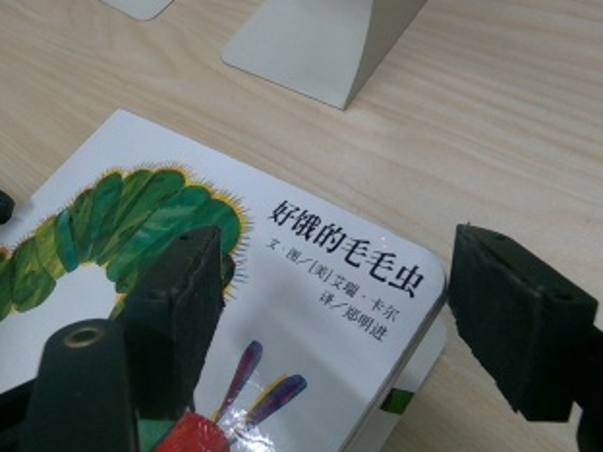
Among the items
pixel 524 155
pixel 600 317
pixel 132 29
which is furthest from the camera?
pixel 132 29

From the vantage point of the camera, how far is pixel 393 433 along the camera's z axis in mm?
143

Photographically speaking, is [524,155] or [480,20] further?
[480,20]

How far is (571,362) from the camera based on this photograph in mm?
69

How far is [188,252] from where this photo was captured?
0.085 meters

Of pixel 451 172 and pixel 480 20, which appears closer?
pixel 451 172

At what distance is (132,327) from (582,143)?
0.187 metres

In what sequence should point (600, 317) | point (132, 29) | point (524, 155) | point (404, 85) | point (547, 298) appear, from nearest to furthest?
1. point (547, 298)
2. point (600, 317)
3. point (524, 155)
4. point (404, 85)
5. point (132, 29)

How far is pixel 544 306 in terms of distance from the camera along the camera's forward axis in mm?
68

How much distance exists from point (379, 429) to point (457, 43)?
0.180 metres

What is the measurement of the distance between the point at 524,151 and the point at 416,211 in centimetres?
5.3

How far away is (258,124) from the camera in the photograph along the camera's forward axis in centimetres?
20.8

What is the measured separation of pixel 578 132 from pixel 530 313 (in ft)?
0.469

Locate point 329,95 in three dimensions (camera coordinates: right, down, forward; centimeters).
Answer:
(1.4, -6.4, 20.7)

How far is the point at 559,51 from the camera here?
195 millimetres

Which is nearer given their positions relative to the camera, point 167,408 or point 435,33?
point 167,408

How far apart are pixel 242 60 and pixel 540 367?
0.681 feet

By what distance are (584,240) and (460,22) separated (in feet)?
0.411

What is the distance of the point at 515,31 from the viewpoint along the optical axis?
0.204 metres

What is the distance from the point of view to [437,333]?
0.154m

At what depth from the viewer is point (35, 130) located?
0.235 m

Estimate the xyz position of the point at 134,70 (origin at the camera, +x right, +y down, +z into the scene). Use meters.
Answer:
(-0.097, -0.090, 0.241)

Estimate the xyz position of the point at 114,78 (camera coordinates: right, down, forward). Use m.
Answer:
(-0.108, -0.086, 0.241)
